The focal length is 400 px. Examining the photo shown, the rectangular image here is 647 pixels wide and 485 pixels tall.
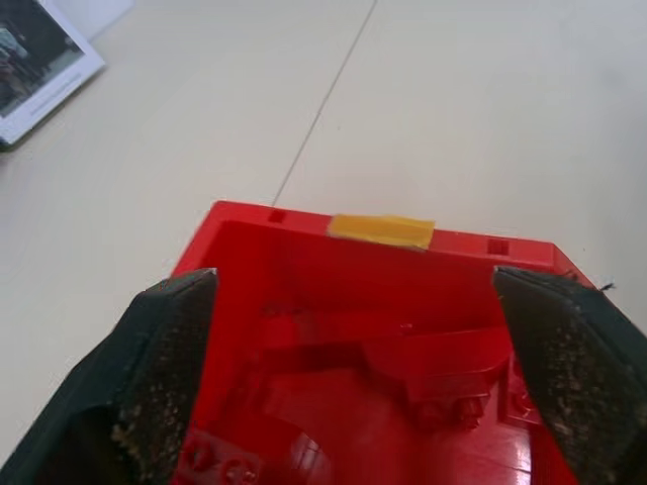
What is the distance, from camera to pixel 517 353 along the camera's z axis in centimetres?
9.0

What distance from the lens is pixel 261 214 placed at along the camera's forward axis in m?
0.165

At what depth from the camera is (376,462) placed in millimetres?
168

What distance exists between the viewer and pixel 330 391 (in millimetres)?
186

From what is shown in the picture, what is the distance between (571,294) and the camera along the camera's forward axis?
2.92 inches

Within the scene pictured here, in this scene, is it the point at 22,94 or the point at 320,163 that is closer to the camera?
the point at 320,163

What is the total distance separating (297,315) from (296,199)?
0.107 metres

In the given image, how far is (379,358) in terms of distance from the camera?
0.579 ft

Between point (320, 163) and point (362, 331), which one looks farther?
point (320, 163)

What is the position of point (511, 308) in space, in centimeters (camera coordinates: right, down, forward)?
(4.3, 1.5, 9.2)

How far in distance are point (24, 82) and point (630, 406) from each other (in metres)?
0.552

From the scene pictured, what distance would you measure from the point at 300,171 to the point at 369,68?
13.7 centimetres

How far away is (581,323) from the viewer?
6.7 cm

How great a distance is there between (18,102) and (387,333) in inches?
18.19

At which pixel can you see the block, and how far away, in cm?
(445, 379), 16.5 cm

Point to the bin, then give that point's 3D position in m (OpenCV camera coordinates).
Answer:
(344, 345), at (0.010, 0.046, 0.184)

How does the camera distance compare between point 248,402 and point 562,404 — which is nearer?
point 562,404

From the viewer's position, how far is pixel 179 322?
74mm

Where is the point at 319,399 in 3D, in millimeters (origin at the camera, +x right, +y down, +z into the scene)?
(-1, 72, 185)
